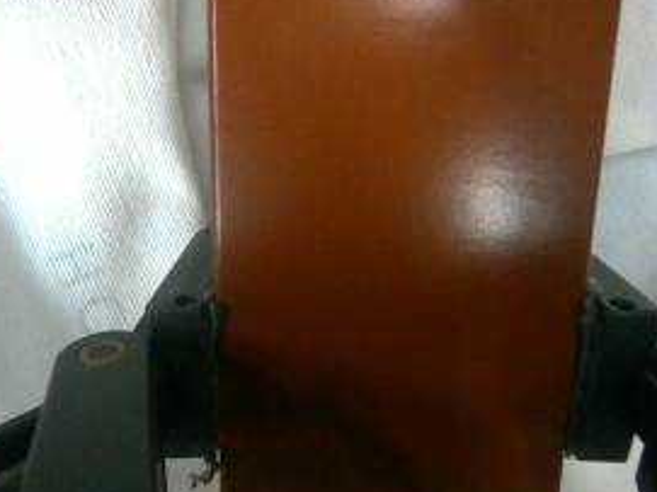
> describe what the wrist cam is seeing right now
A glossy, reddish-brown flat-faced object fills the middle of the view, with a dark gripper finger on each side of it. Behind it is whitish woven fabric, with some faint printed lettering on the left. Light is reflecting off the object's shiny face.
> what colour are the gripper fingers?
dark grey, nearly black
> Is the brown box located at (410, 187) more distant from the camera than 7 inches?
No
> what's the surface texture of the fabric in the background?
fine woven texture
